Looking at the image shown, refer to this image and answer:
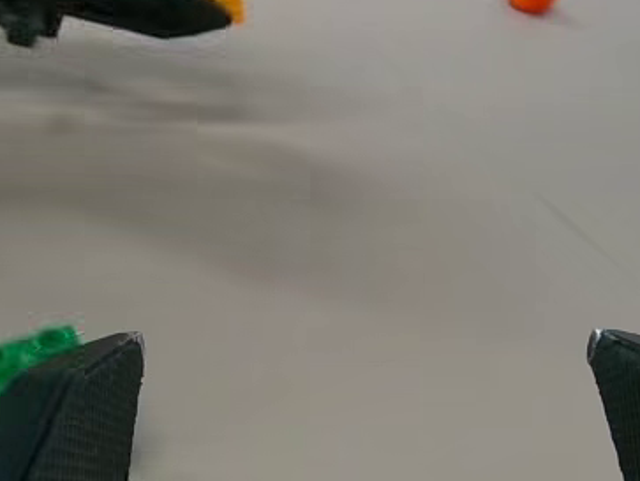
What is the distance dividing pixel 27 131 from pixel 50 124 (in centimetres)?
1.2

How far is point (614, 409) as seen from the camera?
9.5cm

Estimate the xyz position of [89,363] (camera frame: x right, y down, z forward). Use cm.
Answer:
(-2.7, 1.4, 8.0)

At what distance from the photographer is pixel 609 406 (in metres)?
0.097

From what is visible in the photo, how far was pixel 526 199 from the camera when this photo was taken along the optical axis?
356 mm

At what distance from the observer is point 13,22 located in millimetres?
292

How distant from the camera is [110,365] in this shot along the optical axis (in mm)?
85

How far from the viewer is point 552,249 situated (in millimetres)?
325

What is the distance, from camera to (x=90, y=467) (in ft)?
0.250

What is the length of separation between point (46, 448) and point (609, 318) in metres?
0.270

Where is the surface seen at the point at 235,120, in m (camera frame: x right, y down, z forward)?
(-0.043, -0.061, 0.359)

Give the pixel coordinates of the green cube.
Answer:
(11, 369)

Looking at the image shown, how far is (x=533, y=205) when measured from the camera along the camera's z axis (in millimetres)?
352
